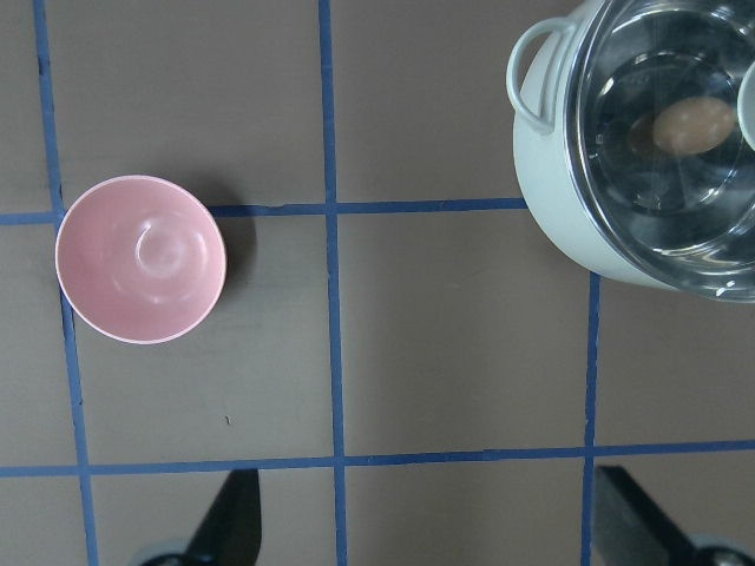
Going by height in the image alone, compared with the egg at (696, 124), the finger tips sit lower.
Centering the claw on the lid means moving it 219 millimetres to the right and 132 millimetres up.
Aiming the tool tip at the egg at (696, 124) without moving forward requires 227 millimetres to the right and 152 millimetres up.
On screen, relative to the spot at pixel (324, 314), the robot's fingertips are lower.
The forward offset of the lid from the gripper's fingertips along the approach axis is 302 millimetres.
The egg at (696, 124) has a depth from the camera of 412 millimetres.
